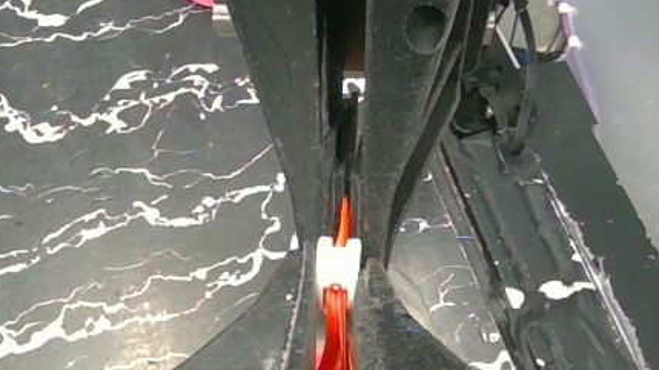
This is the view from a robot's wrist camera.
fingers to the small white slider located at (337, 263) how far 1.1 centimetres.
